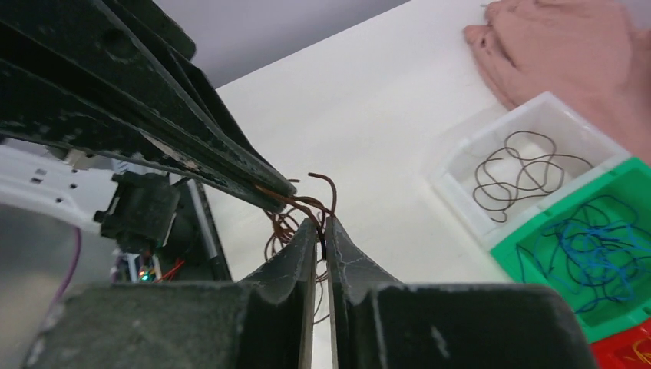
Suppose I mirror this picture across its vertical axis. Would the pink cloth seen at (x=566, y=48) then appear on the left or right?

left

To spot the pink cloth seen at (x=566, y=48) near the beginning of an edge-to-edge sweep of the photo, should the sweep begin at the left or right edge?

right

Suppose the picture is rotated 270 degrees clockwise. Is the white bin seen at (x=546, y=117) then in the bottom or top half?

top

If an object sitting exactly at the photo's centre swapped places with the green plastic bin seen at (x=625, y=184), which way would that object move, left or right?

right

